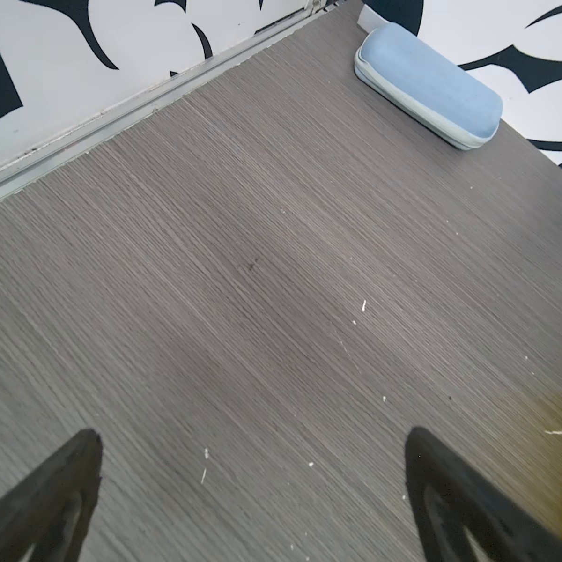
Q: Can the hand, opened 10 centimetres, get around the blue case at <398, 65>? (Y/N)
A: Y.
